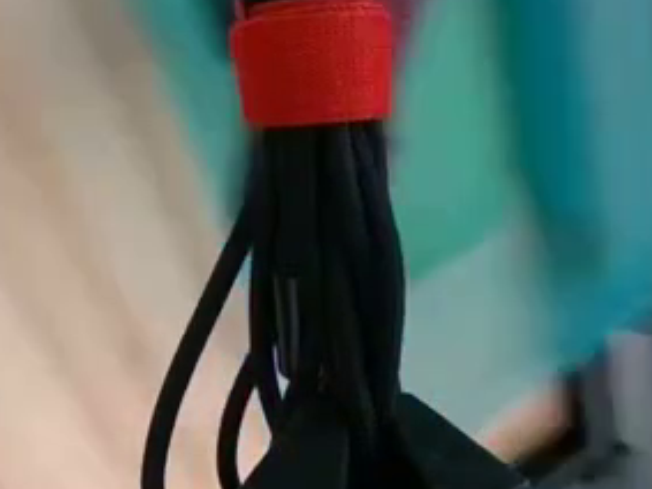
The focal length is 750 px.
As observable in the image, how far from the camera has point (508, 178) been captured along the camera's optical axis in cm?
30.4

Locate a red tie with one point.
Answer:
[312, 61]

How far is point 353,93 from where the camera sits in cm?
9.2

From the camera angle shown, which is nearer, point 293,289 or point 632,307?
point 293,289

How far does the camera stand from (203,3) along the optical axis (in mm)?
228

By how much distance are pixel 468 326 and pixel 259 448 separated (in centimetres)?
10.2

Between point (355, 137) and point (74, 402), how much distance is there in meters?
0.182

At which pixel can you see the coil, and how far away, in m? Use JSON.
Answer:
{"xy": [332, 393], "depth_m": 0.097}

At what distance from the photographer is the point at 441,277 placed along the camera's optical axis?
0.302m

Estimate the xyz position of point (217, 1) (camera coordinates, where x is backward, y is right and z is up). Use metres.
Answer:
(-0.229, -0.033, 0.073)

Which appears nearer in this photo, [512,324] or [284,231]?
[284,231]

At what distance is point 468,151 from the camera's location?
0.948ft

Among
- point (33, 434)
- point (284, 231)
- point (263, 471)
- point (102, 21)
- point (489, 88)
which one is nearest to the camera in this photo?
point (263, 471)

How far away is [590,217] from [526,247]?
3.5 cm

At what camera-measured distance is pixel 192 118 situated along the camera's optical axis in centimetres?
23.5

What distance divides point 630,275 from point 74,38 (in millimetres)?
267

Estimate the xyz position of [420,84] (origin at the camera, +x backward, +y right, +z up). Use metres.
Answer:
(-0.270, 0.033, 0.056)

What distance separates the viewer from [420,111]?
273 millimetres

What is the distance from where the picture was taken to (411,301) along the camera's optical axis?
0.298 metres
